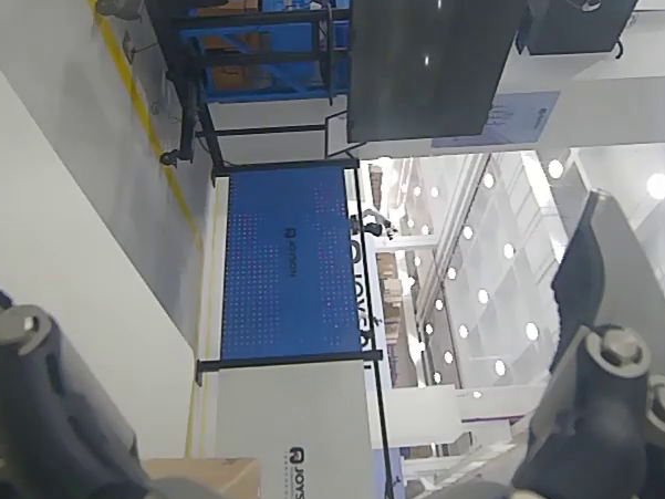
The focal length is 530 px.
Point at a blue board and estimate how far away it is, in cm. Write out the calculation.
Position in the image: (291, 300)
Endpoints: (225, 266), (351, 257)
Span in the image = √((351 − 225)² + (266 − 257)²) = 126 px
True span ≈ 85.7 cm
Depth = focal length × true span / span in the image = 530 × 85.7 / 126 = 360.5 cm
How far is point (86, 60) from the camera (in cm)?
198.0
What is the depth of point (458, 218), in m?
5.93
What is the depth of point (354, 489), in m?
2.86
